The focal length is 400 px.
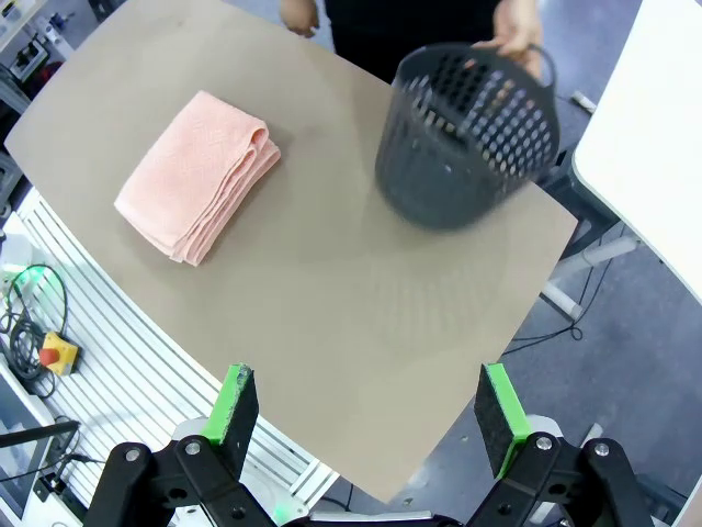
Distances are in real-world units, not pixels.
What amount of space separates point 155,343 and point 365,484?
0.506m

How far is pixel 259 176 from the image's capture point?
2.130 feet

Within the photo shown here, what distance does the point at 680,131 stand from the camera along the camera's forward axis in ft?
2.257

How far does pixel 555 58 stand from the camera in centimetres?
175.3

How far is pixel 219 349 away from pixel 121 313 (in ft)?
1.075

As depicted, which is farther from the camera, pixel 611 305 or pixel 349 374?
pixel 611 305

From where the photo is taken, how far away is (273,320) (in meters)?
0.620

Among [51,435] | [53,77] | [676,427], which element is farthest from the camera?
[676,427]

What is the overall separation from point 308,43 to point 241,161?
0.321m

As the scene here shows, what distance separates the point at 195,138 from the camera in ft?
2.017

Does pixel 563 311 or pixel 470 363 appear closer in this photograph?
pixel 470 363

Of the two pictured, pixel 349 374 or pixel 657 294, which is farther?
pixel 657 294

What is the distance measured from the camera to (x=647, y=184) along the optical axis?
2.186ft

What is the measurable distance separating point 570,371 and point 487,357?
3.888ft

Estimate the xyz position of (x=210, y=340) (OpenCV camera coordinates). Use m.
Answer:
(-0.233, 0.114, 0.615)

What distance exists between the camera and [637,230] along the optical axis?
0.655 metres

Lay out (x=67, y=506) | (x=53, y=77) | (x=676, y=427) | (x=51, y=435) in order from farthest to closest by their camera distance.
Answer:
(x=676, y=427) > (x=53, y=77) > (x=67, y=506) > (x=51, y=435)

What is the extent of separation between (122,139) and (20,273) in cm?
45.2

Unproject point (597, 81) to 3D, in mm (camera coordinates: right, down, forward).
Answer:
(1355, -1048, 1733)

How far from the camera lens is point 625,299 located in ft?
5.068

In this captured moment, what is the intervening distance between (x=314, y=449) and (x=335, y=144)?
51.2 cm

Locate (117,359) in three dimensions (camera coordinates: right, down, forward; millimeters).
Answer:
(-510, 192, 746)

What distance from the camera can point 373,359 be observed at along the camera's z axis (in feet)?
2.000
